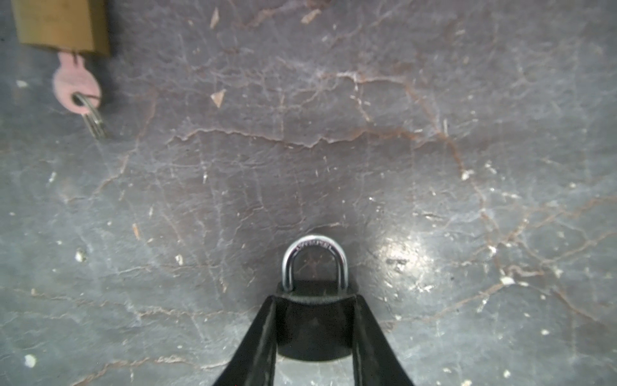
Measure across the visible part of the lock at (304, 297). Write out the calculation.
Real span ~ 2.9 cm
Edges: (278, 297), (353, 297)
Apparent span = 353 - 278 = 75 px
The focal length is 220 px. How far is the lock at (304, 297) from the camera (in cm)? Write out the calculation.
Distance = focal length * real span / apparent span = 220 * 2.9 / 75 = 8.5 cm
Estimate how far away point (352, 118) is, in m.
0.080
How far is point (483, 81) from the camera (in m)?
0.075
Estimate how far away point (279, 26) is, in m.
0.075
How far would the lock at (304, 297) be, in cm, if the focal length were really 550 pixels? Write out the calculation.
Distance = focal length * real span / apparent span = 550 * 2.9 / 75 = 21.3 cm
